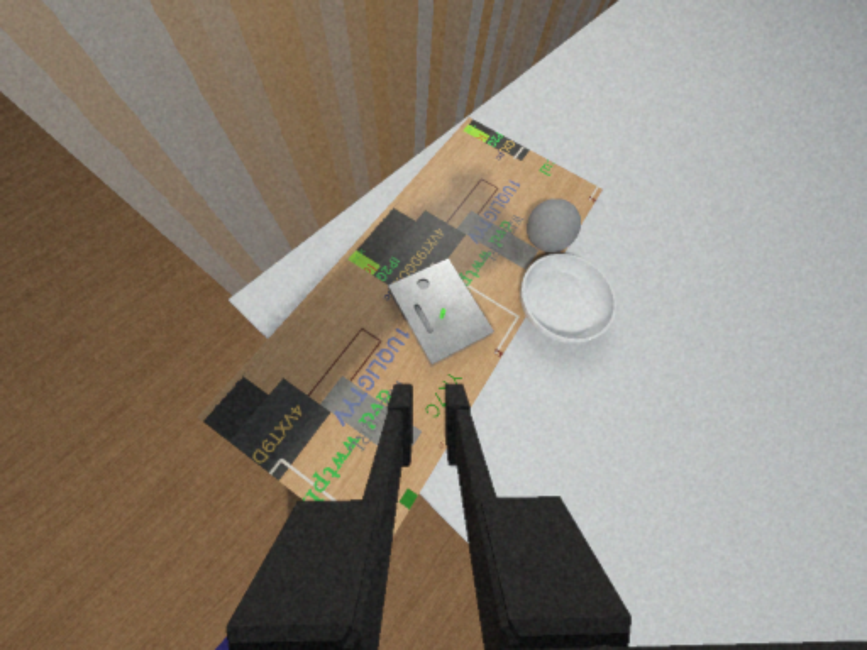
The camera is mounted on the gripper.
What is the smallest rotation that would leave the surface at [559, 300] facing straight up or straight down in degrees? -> 0 deg.
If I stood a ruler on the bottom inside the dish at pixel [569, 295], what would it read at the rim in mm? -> 25 mm.
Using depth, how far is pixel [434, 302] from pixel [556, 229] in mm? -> 181 mm.
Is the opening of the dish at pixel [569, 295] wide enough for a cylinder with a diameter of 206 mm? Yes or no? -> No.
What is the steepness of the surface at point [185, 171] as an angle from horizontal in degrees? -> 90 deg.
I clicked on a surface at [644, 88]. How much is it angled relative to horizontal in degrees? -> 0 deg.
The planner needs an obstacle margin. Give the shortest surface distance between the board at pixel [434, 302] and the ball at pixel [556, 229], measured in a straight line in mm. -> 113 mm.
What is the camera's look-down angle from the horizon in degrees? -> 69 deg.
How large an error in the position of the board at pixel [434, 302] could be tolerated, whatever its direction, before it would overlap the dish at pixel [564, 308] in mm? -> 48 mm.
